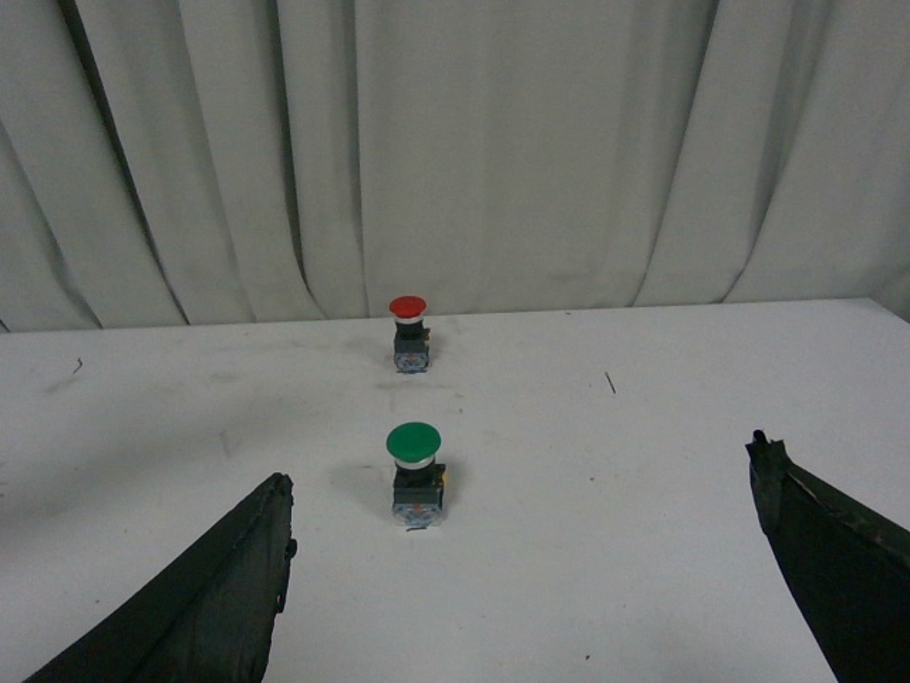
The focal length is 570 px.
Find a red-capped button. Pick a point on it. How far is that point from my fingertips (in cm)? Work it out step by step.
Where the fingertips would meet: pixel (500, 475), depth ≈ 10.0 cm
Red-capped button: pixel (405, 306), depth ≈ 58.1 cm
Ahead = object depth - fingertip depth = 58.1 - 10.0 = 48.1 cm
Right of the fingertips ≈ -5.9 cm
Down from the fingertips ≈ -6.5 cm
Total distance = sqrt(ahead^2 + right^2 + down^2) = sqrt(48.1^2 + (-5.9)^2 + (-6.5)^2) = 48.9 cm
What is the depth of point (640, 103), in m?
0.569
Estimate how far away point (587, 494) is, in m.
0.452
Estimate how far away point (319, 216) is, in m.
0.621
